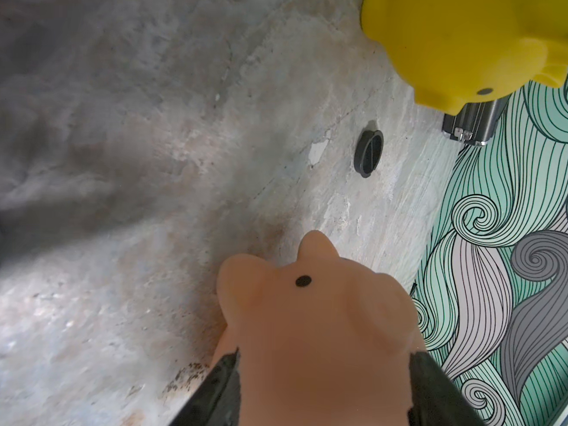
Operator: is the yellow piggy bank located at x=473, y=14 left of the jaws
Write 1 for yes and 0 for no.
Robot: 0
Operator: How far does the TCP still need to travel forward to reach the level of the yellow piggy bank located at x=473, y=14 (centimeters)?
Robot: 9.2
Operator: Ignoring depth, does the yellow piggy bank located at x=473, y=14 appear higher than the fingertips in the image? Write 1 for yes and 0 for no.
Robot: 1
